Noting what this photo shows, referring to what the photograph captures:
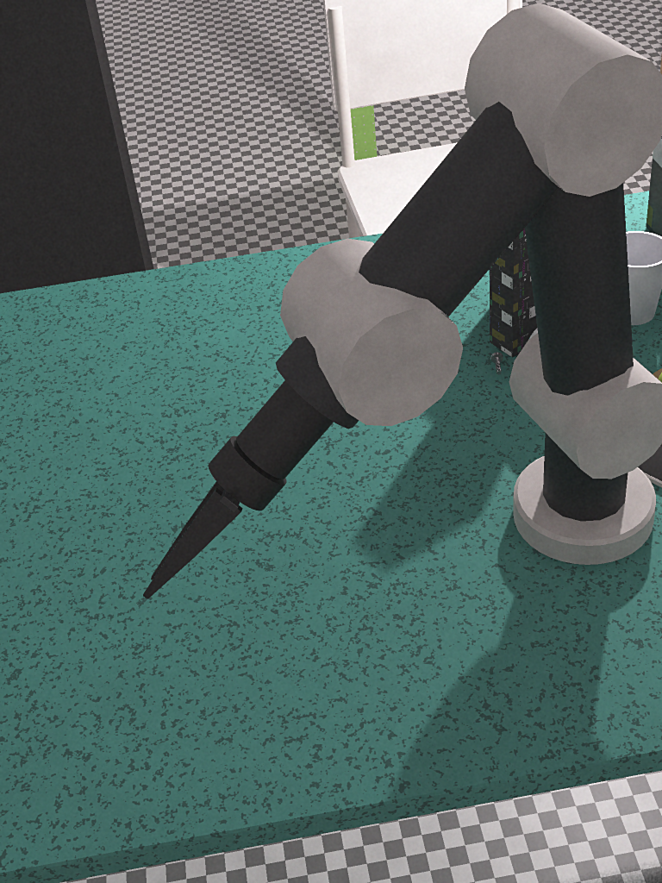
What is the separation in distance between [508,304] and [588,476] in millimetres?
329

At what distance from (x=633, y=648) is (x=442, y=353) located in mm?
365

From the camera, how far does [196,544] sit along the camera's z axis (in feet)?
3.318

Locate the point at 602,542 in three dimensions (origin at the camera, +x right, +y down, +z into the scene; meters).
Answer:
(0.266, 0.099, 1.181)

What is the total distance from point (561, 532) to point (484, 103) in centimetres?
44.9

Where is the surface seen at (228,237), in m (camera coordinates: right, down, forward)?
(-0.289, -0.576, 3.412)

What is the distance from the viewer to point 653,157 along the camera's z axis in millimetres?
1586

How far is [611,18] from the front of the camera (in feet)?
14.140

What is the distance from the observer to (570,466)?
1161mm

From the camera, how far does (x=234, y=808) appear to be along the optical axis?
103.1 centimetres

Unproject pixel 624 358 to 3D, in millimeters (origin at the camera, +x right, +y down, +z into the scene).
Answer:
(262, -74, 1078)

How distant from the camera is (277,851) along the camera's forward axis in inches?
77.11

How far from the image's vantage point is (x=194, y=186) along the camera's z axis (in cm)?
365.2

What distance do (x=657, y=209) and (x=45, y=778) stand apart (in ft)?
3.496

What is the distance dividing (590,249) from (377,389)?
0.213 meters

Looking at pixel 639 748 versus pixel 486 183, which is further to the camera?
pixel 639 748

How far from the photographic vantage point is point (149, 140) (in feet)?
12.832

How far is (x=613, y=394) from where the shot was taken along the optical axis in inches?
42.18

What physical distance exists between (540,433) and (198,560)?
0.409 metres

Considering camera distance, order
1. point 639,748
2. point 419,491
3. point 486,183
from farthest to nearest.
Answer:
1. point 419,491
2. point 639,748
3. point 486,183

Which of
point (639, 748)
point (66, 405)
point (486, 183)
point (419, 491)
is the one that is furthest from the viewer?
point (66, 405)

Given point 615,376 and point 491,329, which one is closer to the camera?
point 615,376
